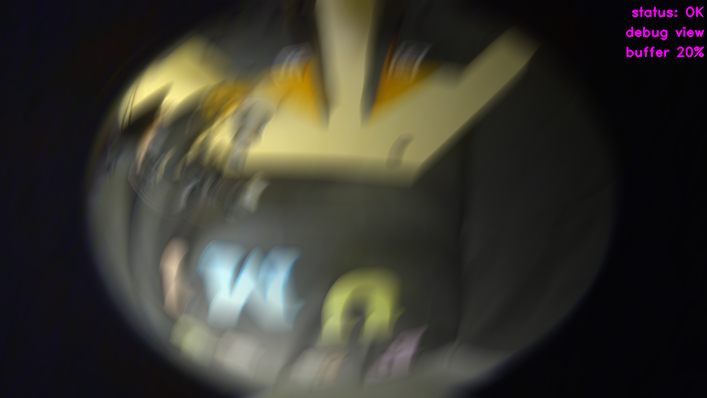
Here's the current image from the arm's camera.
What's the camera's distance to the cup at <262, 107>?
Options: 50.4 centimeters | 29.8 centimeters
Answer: 29.8 centimeters
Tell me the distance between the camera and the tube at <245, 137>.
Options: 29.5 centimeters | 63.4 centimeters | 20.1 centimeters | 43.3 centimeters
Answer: 29.5 centimeters
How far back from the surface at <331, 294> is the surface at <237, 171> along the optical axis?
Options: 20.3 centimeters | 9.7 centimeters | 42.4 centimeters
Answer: 9.7 centimeters
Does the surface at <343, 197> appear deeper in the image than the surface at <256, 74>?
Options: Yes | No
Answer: Yes
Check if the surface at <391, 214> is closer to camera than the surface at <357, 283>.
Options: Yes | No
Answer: No
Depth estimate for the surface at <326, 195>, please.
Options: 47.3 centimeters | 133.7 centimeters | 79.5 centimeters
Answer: 79.5 centimeters
